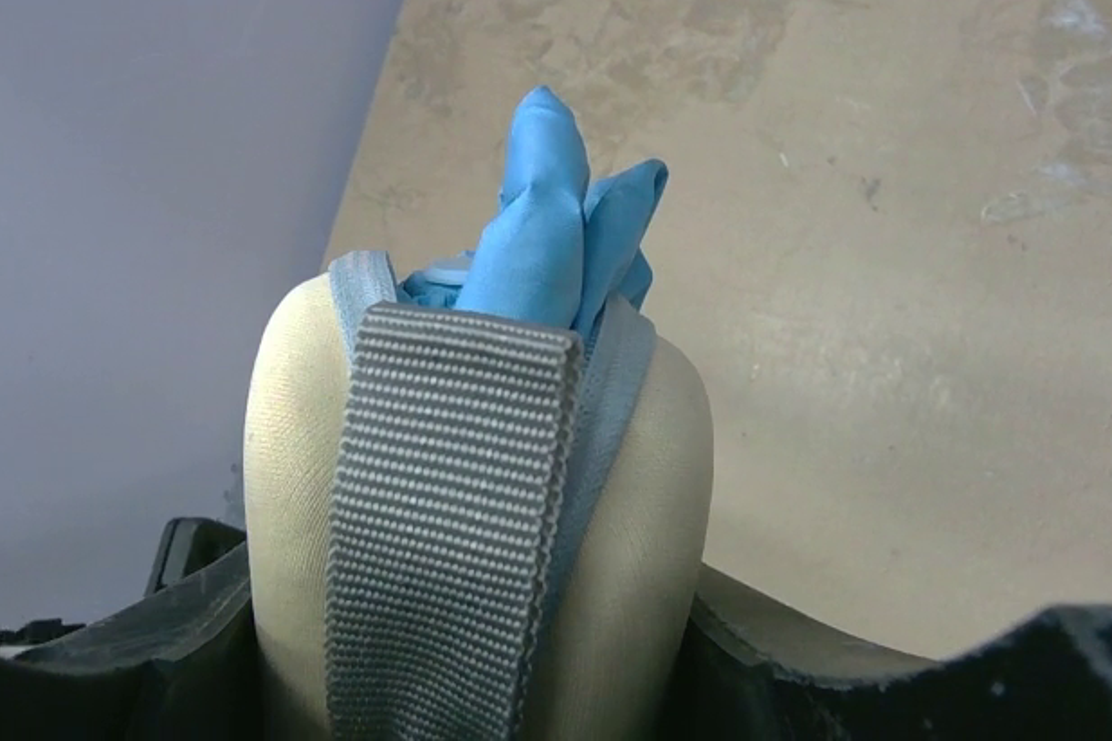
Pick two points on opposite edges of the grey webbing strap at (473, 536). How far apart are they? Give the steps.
True size ≈ 2.4 cm
Edge pixels: (332, 514), (551, 549)
Size in the image = sqrt((551 - 332)^2 + (549 - 514)^2) = 222 px
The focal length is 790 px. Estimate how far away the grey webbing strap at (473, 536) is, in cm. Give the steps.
Depth = focal length * true size / size in the image = 790 * 2.4 / 222 = 8.5 cm
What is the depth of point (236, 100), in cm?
68.3
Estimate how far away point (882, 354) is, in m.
0.384
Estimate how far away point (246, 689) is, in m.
0.089
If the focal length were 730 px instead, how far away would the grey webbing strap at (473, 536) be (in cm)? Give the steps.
Depth = focal length * true size / size in the image = 730 * 2.4 / 222 = 7.9 cm
